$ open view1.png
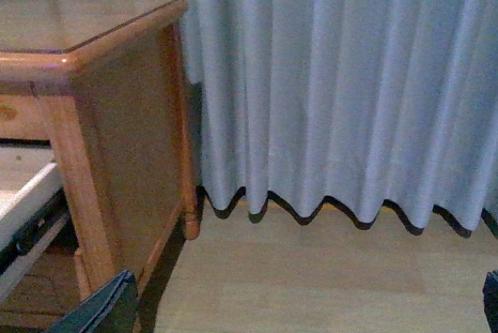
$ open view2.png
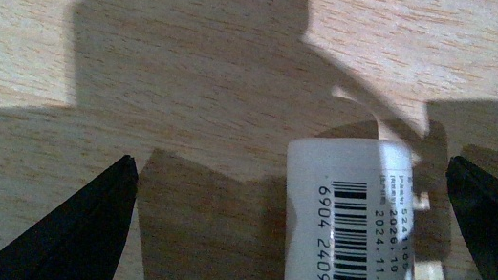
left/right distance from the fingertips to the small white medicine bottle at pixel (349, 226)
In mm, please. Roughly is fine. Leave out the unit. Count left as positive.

-12

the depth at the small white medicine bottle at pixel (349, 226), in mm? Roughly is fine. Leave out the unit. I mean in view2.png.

81

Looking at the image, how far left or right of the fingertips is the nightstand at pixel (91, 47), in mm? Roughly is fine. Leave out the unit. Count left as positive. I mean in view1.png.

+194

